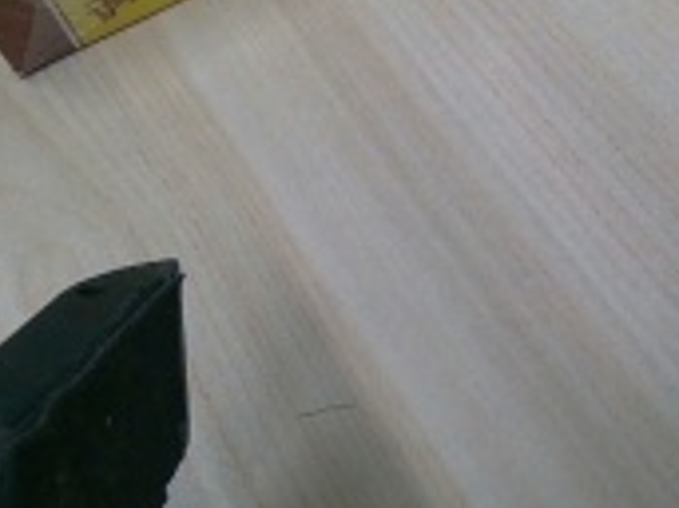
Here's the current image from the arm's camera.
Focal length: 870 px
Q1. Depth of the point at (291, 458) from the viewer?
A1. From the viewpoint of this photo, the point at (291, 458) is 11.9 cm away.

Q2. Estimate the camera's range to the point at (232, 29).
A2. The point at (232, 29) lies at roughly 15.4 cm from the camera.

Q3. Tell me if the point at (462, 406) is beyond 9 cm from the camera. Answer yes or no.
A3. yes

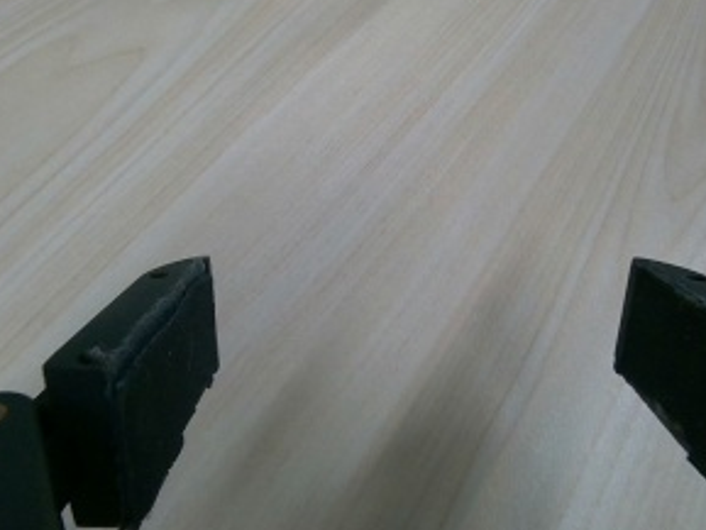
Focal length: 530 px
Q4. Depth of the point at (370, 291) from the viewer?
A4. From the viewpoint of this photo, the point at (370, 291) is 14.5 cm away.

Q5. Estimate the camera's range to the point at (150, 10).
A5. The point at (150, 10) lies at roughly 18.2 cm from the camera.

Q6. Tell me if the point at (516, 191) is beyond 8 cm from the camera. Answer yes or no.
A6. yes

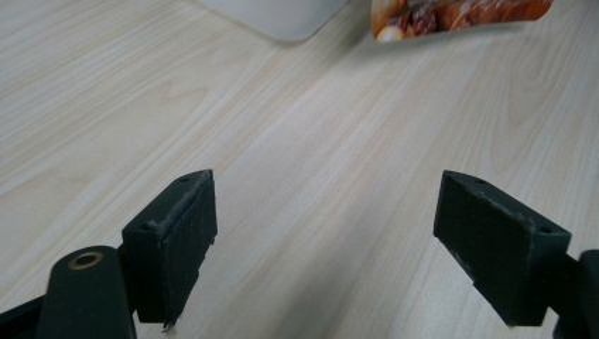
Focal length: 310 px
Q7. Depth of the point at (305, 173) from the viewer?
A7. From the viewpoint of this photo, the point at (305, 173) is 16.4 cm away.

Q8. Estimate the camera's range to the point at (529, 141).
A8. The point at (529, 141) lies at roughly 18.5 cm from the camera.

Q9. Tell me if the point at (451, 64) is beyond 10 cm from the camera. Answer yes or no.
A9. yes

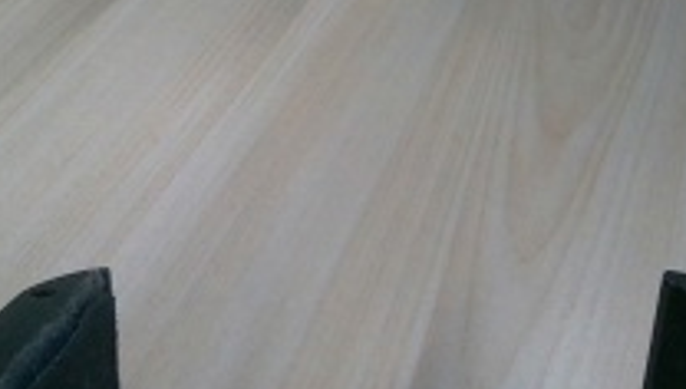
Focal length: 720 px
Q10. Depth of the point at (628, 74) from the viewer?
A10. From the viewpoint of this photo, the point at (628, 74) is 21.9 cm away.

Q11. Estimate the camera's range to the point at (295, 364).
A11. The point at (295, 364) lies at roughly 14.0 cm from the camera.

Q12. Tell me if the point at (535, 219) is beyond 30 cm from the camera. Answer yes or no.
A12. no

